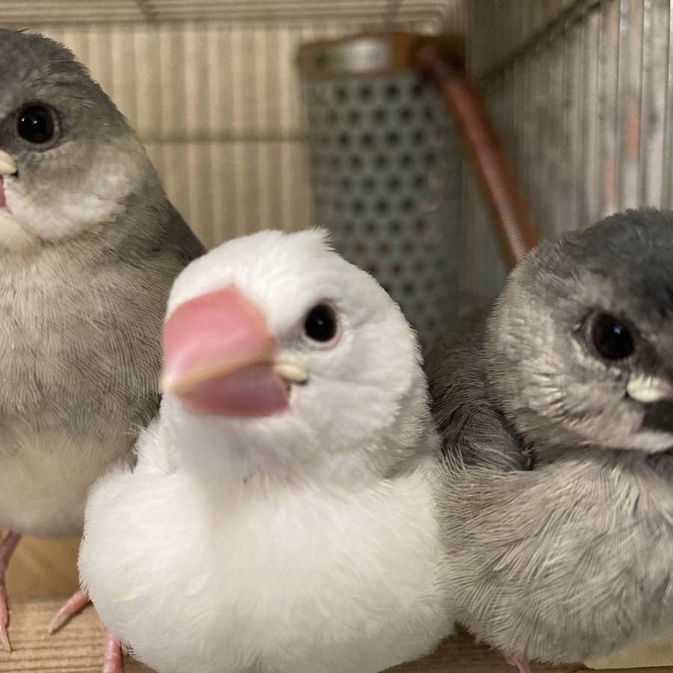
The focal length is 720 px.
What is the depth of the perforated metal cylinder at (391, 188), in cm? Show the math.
Endpoints: (418, 34), (422, 342)
Actual span ~ 9.7 cm
Apparent span = sqrt((422 - 418)**2 + (342 - 34)**2) = 308 px
Distance from the camera = focal length * actual span / apparent span = 720 * 9.7 / 308 = 22.7 cm
